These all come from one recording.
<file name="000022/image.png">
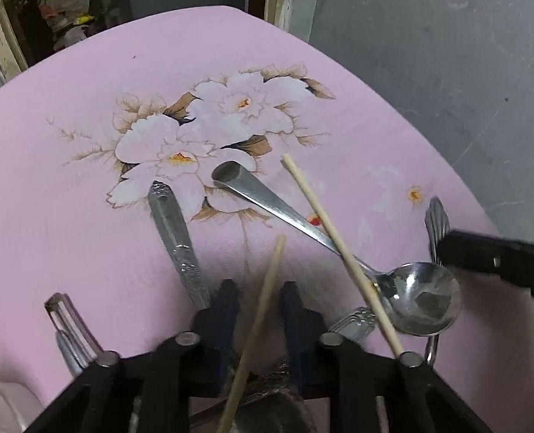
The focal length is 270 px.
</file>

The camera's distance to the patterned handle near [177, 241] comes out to 13.3 cm.
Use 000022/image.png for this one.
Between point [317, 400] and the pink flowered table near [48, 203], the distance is 20.3 cm.
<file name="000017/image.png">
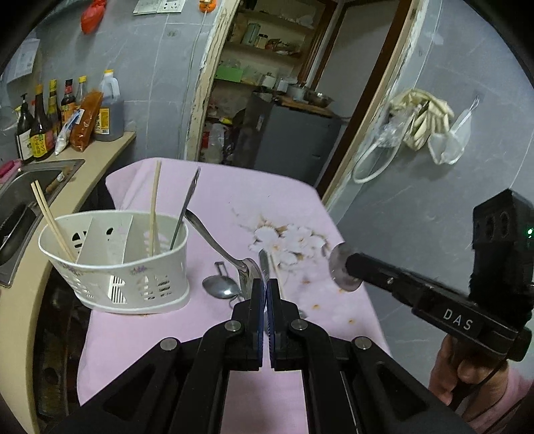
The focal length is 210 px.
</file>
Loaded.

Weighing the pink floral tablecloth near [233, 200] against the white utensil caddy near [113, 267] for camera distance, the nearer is the white utensil caddy.
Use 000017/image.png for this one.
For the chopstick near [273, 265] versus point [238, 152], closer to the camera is the chopstick near [273, 265].
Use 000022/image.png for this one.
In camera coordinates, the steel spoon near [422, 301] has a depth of 12.1 cm.
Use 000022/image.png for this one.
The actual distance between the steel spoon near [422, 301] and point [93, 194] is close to 20.7 cm.
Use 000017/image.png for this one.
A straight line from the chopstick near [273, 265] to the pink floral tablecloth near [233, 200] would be 18.0 cm long.
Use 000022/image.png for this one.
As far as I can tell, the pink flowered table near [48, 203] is 13.8 cm from the camera.
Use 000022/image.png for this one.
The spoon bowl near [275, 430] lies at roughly 9.0 cm from the camera.
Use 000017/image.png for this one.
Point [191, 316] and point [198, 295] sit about 3.6 cm from each other.
